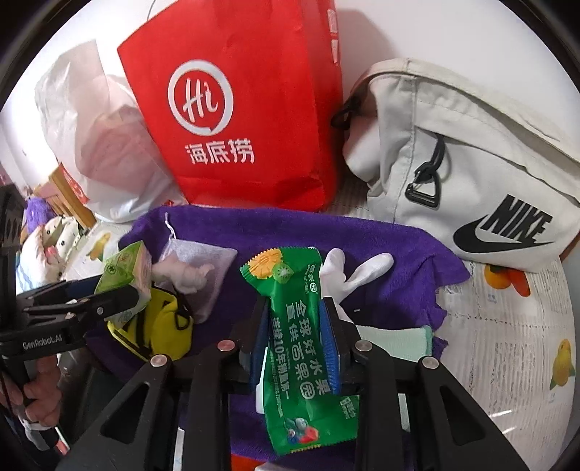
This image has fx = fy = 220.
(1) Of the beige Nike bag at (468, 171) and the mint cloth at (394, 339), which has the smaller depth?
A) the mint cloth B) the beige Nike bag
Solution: A
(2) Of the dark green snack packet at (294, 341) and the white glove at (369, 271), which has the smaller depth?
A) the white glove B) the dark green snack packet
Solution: B
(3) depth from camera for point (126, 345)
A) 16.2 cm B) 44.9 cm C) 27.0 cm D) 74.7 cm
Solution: A
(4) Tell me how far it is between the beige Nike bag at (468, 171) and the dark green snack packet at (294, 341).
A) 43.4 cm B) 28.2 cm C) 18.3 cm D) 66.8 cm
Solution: C
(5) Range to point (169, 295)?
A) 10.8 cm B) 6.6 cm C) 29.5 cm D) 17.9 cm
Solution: D
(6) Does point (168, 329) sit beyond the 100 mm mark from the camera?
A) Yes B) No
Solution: A
